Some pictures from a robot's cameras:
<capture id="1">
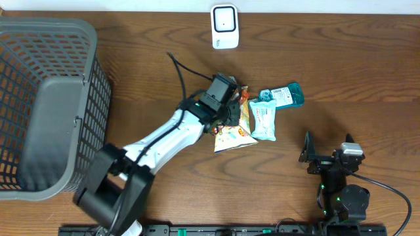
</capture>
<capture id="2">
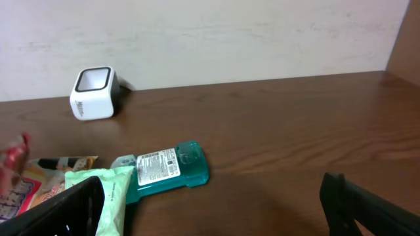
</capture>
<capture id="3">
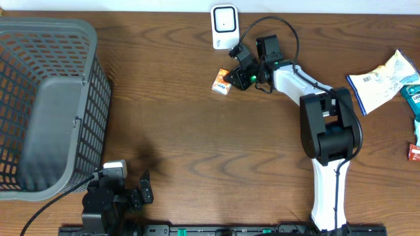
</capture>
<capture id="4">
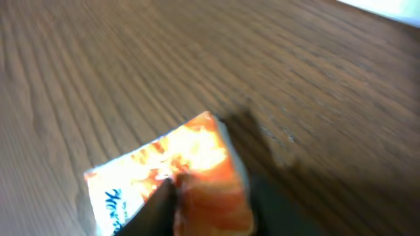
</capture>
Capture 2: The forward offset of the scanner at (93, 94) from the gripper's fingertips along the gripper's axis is 35.0 centimeters.
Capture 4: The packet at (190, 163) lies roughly 2.1 centimeters from the fingertips.
